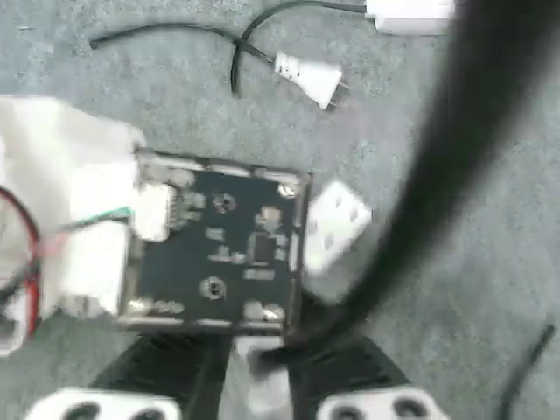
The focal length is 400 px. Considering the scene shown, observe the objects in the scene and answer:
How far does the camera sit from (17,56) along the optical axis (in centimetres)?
24.0

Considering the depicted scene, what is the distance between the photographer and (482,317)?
0.800 ft

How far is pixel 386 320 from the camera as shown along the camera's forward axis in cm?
23.8

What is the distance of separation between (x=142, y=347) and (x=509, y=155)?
0.846 ft

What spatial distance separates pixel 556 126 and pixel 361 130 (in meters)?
0.135

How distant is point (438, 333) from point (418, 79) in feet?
0.529

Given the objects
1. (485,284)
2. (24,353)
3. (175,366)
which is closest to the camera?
(175,366)

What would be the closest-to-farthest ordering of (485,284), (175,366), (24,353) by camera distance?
(175,366) → (24,353) → (485,284)

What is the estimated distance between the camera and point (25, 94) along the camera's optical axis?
235mm

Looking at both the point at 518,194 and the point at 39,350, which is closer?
the point at 39,350

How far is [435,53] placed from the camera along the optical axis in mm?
265

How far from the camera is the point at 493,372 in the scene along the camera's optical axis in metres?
0.240

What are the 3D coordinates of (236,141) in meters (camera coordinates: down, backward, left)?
(-0.040, -0.248, 0.024)

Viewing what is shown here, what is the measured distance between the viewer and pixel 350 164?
9.83 inches

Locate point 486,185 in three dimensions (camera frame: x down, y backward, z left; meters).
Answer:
(-0.013, -0.256, -0.135)

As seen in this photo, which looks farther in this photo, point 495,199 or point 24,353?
point 495,199

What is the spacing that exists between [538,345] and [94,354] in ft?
0.866

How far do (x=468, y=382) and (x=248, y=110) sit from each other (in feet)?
0.698

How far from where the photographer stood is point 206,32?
0.260 m

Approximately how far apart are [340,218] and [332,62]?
0.104 m

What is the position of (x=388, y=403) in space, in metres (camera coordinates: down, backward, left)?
(0.036, -0.072, -0.020)

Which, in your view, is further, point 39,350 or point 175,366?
point 39,350

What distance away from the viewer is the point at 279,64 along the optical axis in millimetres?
256
